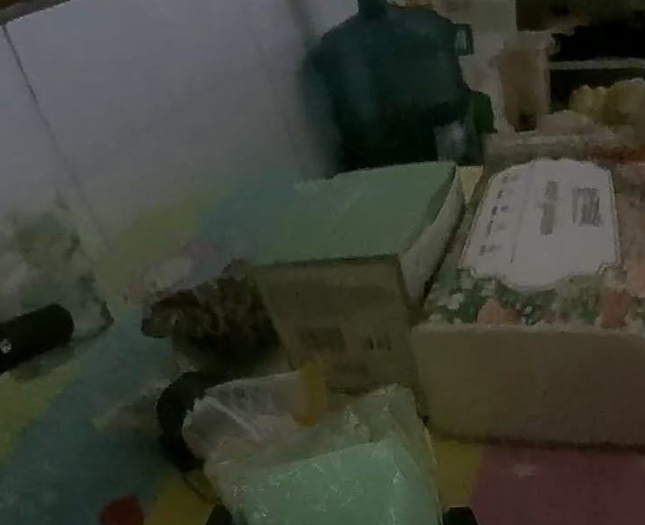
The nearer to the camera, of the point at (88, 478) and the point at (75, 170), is the point at (88, 478).
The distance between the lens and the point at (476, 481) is 17.1 cm.
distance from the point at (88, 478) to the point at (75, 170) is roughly 35.7 cm
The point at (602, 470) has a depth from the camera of 15.6 cm.
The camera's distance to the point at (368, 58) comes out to 91.9 cm.
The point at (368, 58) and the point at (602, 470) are 87.6 cm apart.
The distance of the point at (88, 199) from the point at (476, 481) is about 47.1 cm.
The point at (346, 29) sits 93.3 cm from the camera.
